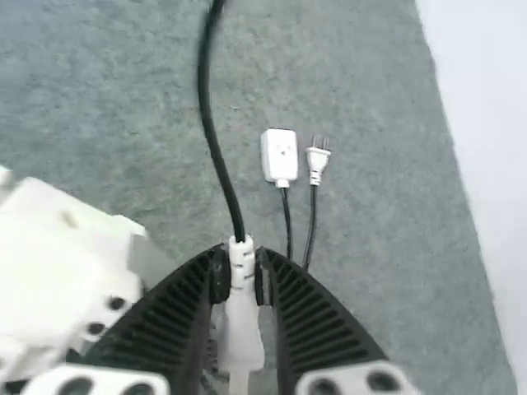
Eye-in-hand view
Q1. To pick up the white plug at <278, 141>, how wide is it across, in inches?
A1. The white plug at <278, 141>: about 1.4 in.

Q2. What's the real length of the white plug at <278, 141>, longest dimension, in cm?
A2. It measures roughly 5.7 cm.

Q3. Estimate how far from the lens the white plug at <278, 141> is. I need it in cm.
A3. Approximately 36.3 cm.

